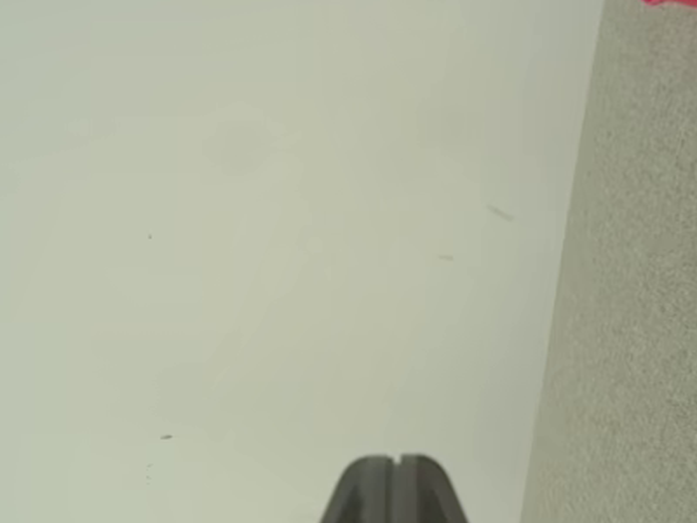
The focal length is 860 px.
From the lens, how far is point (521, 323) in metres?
0.610

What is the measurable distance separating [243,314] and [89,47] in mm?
192

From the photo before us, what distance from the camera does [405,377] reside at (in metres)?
0.626

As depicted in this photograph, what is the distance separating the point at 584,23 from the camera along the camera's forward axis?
538 mm

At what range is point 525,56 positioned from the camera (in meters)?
0.546

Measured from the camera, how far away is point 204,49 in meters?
0.548

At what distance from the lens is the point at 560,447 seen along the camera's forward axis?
0.373 metres

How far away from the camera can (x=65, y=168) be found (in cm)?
57.4

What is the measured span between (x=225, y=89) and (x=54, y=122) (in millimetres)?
108

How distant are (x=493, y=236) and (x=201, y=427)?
258 mm

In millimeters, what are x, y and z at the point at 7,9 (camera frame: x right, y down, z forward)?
(-199, -145, 540)

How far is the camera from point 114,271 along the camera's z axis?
1.959ft

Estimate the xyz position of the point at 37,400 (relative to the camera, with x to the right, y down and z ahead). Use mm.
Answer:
(-226, 101, 630)

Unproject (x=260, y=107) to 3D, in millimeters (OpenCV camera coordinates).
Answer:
(-55, -94, 559)

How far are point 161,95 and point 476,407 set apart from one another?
307mm

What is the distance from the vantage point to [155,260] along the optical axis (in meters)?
0.595

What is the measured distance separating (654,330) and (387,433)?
388 mm
